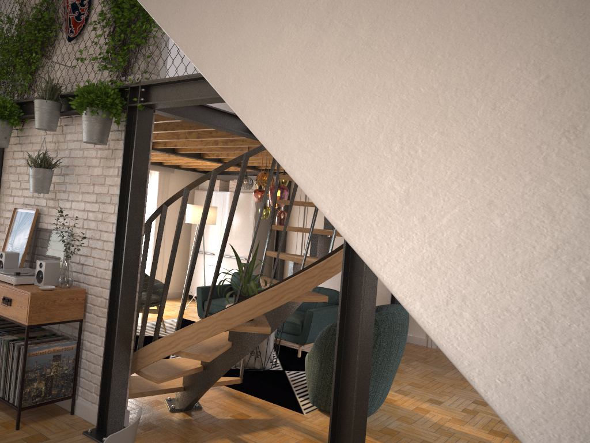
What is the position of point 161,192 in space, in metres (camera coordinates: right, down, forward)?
(-2.35, -0.13, 9.01)

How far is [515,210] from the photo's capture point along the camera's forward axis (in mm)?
410

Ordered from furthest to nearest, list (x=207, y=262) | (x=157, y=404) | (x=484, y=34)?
(x=207, y=262) > (x=157, y=404) > (x=484, y=34)

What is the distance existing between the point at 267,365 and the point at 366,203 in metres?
5.28

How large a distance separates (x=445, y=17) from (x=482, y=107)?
3.6 inches

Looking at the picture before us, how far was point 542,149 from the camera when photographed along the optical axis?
40 cm

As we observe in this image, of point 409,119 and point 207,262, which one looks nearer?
point 409,119

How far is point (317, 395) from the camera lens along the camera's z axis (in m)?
4.37

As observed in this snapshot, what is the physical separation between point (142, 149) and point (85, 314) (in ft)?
4.58

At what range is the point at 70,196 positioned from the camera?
4.24m

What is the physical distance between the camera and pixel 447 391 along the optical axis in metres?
5.25

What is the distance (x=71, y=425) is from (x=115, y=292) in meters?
1.03

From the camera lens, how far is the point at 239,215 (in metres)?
8.70

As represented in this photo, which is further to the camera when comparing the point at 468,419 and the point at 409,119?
the point at 468,419

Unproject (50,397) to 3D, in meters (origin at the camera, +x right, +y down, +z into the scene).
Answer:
(-1.81, 1.47, 3.78)

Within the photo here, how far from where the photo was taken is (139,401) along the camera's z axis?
14.1 ft

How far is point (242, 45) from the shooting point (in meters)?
0.60

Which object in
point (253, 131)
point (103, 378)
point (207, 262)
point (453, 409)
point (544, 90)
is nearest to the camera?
point (544, 90)

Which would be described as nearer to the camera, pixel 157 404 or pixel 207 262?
pixel 157 404

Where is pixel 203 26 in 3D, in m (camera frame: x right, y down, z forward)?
(-0.12, -0.22, 0.65)

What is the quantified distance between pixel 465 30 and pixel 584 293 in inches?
9.3

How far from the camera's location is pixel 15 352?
3.69 meters

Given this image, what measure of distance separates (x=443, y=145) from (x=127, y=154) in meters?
3.55
